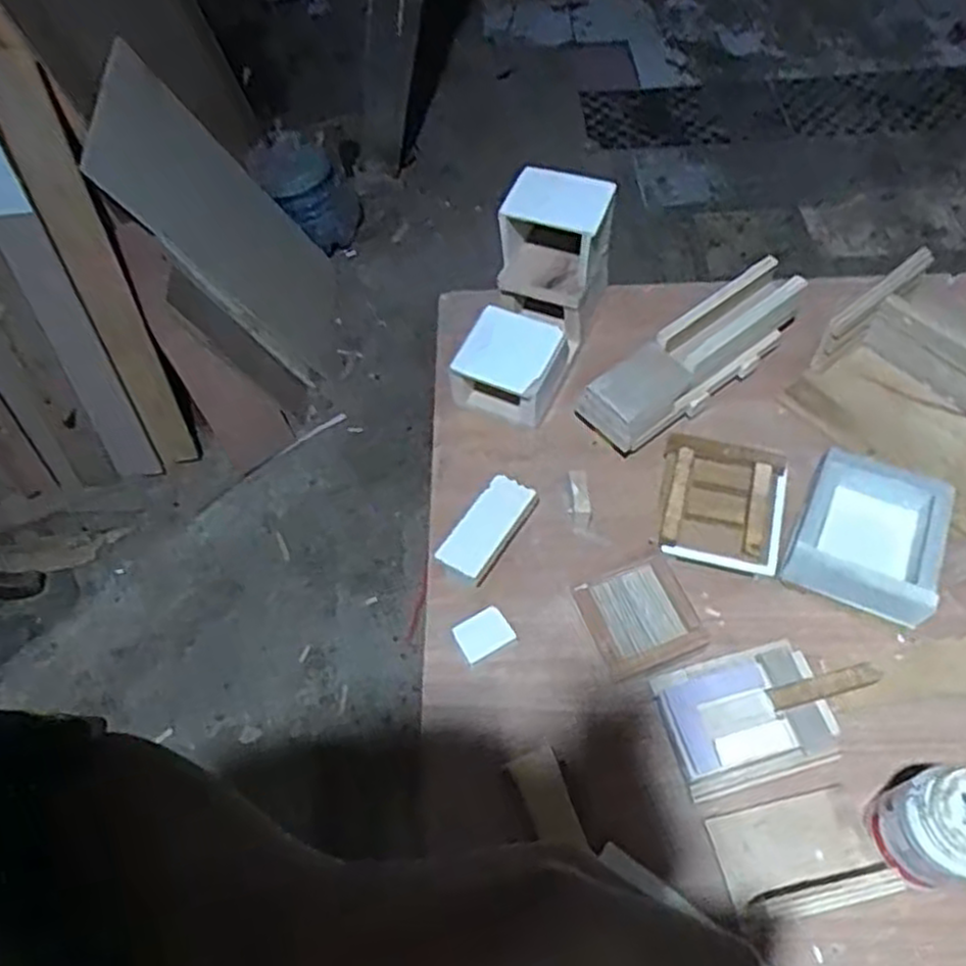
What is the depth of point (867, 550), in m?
0.768
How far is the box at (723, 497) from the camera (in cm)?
82.0
